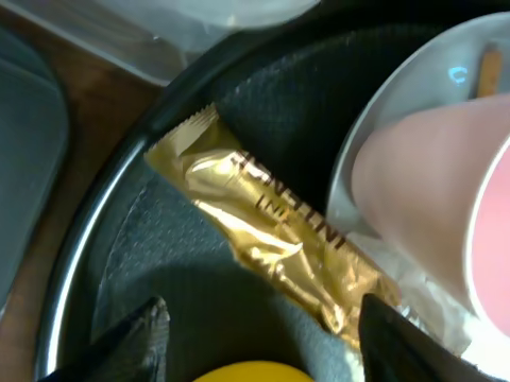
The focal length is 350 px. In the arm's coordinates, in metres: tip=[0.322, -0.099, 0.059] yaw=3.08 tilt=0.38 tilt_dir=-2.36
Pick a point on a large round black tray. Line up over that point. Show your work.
Large round black tray: pixel (86, 244)
Spot straight below the gripper: (235, 257)
Offset right in the image ≈ -0.056 m
Offset up in the image ≈ 0.007 m
Image right, in the arm's axes = (cos(yaw), sin(yaw)) = (cos(3.08), sin(3.08)) = (-0.998, 0.062)
Image up, in the arm's axes = (-sin(yaw), cos(yaw)) = (-0.062, -0.998)
Move = offset right × image right + offset up × image up = -0.056 × (-0.998, 0.062) + 0.007 × (-0.062, -0.998) = (0.055, -0.010) m
Target = tip + move = (0.322, -0.099) + (0.055, -0.010) = (0.377, -0.109) m
Length of the move = √(0.055² + (-0.010)²) = 0.056 m
Lined up to begin with (within 0.02 m)? 0.056 ≥ 0.02, so no
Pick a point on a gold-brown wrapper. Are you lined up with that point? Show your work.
Gold-brown wrapper: pixel (276, 227)
Spot straight below the gripper: (235, 257)
Offset right in the image ≈ 0.015 m
Offset up in the image ≈ 0.013 m
Image right, in the arm's axes = (cos(yaw), sin(yaw)) = (cos(3.08), sin(3.08)) = (-0.998, 0.062)
Image up, in the arm's axes = (-sin(yaw), cos(yaw)) = (-0.062, -0.998)
Move = offset right × image right + offset up × image up = 0.015 × (-0.998, 0.062) + 0.013 × (-0.062, -0.998) = (-0.016, -0.012) m
Target = tip + move = (0.322, -0.099) + (-0.016, -0.012) = (0.306, -0.111) m
Length of the move = √((-0.016)² + (-0.012)²) = 0.02000 m
Lined up (within 0.02 m)? 0.02000 ≥ 0.02, so no
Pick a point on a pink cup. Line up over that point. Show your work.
Pink cup: pixel (489, 224)
Spot straight below the gripper: (235, 257)
Offset right in the image ≈ 0.091 m
Offset up in the image ≈ 0.017 m
Image right, in the arm's axes = (cos(yaw), sin(yaw)) = (cos(3.08), sin(3.08)) = (-0.998, 0.062)
Image up, in the arm's axes = (-sin(yaw), cos(yaw)) = (-0.062, -0.998)
Move = offset right × image right + offset up × image up = 0.091 × (-0.998, 0.062) + 0.017 × (-0.062, -0.998) = (-0.092, -0.011) m
Target = tip + move = (0.322, -0.099) + (-0.092, -0.011) = (0.230, -0.110) m
Length of the move = √((-0.092)² + (-0.011)²) = 0.093 m
Lined up to begin with (within 0.02 m)? 0.093 ≥ 0.02, so no
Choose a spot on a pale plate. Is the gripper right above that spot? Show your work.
Pale plate: pixel (425, 97)
Spot straight below the gripper: (235, 257)
Offset right in the image ≈ 0.097 m
Offset up in the image ≈ 0.067 m
Image right, in the arm's axes = (cos(yaw), sin(yaw)) = (cos(3.08), sin(3.08)) = (-0.998, 0.062)
Image up, in the arm's axes = (-sin(yaw), cos(yaw)) = (-0.062, -0.998)
Move = offset right × image right + offset up × image up = 0.097 × (-0.998, 0.062) + 0.067 × (-0.062, -0.998) = (-0.101, -0.061) m
Target = tip + move = (0.322, -0.099) + (-0.101, -0.061) = (0.221, -0.160) m
Length of the move = √((-0.101)² + (-0.061)²) = 0.118 m
Lined up (within 0.02 m)? 0.118 ≥ 0.02, so no
